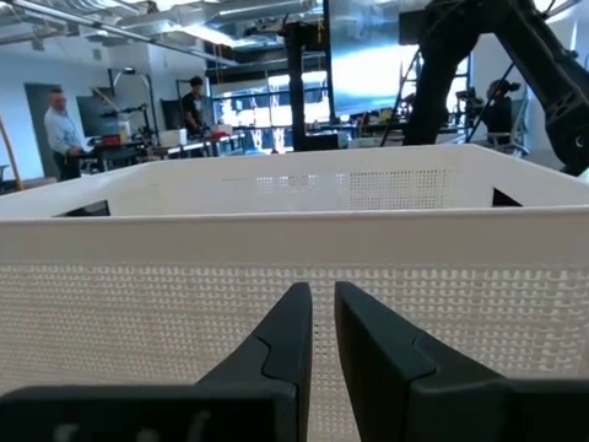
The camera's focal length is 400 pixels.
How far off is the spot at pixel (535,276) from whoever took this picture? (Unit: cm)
roughly 16.1 cm
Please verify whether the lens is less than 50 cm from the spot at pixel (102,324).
yes
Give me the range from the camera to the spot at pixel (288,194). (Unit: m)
roughly 0.433 m
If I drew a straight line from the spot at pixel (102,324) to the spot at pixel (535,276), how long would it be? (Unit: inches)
roughly 8.1 in
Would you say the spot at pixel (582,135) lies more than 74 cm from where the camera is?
no
